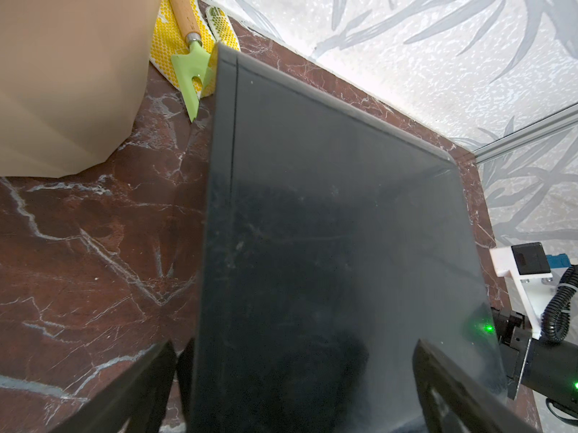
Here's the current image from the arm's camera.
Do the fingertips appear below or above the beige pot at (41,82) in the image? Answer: below
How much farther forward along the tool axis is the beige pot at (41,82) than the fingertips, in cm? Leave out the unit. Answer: 6.2
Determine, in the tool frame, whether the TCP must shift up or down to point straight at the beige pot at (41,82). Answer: up
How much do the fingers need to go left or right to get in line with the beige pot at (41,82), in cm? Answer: 11.4 left
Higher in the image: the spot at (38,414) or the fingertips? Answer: the fingertips
